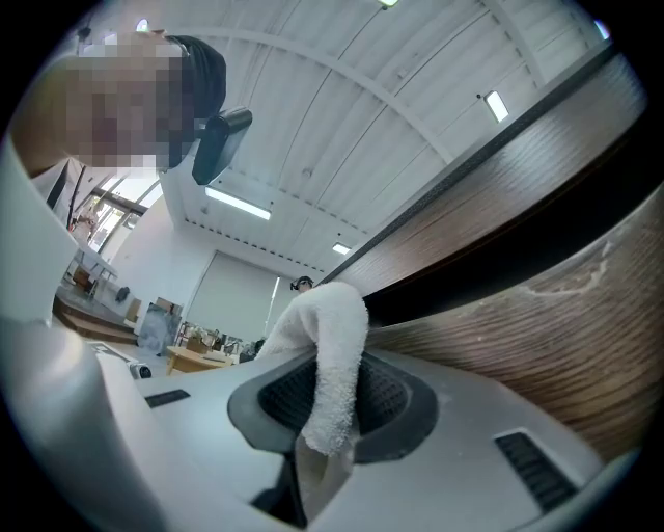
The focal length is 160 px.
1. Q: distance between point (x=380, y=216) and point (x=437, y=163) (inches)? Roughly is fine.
It's about 52 in.
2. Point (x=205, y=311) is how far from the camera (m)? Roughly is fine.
Point (x=205, y=311) sits about 2.97 m away.
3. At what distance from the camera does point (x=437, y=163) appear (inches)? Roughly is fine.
About 71 in from the camera.
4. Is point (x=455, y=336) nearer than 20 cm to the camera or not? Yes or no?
yes
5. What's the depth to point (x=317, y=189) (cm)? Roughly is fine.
The depth is 243 cm.
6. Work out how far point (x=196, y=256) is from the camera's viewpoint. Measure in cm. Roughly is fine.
312 cm, roughly.
